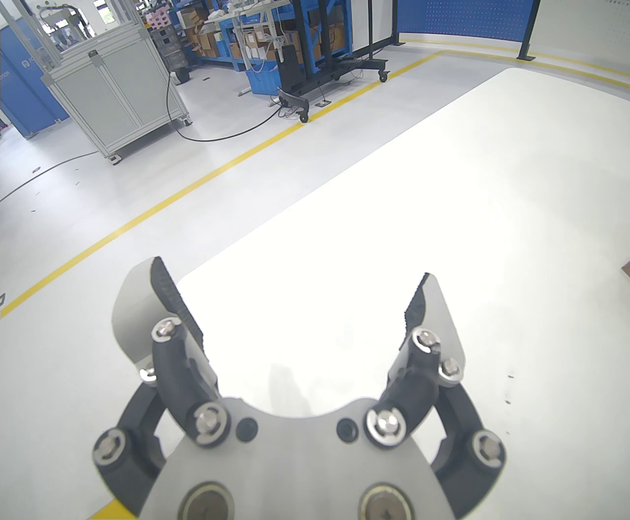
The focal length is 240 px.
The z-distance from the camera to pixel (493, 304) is 0.24 m.
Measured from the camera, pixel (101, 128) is 2.02 m away.
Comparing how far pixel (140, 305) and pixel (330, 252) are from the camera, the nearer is pixel (140, 305).
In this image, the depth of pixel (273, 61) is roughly 2.39 m.
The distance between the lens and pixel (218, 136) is 2.11 m.
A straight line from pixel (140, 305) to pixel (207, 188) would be 1.71 m long.
